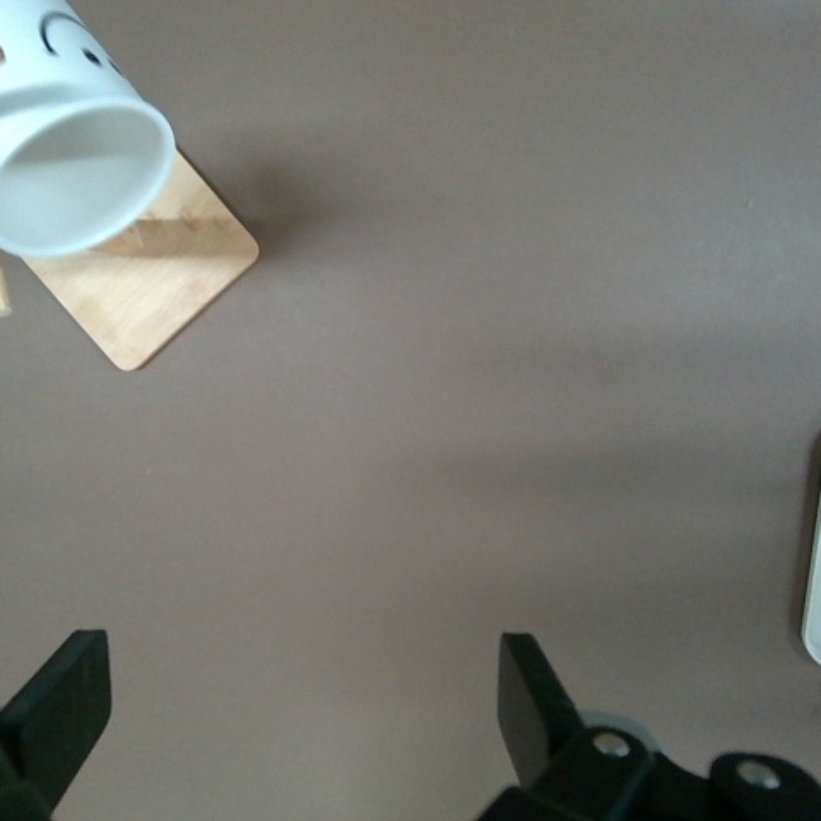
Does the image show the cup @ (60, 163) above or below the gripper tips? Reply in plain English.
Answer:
The cup @ (60, 163) appears above the gripper tips in the image.
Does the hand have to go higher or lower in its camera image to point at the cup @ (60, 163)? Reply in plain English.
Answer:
It has to go up to point at the cup.
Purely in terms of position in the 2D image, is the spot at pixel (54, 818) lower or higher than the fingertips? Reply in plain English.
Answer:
In the 2D image, the spot at pixel (54, 818) appears lower than the fingertips.
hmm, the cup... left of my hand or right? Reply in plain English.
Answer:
Should be left.
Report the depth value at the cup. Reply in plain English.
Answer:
The cup sits about 28.6 centimetres away.
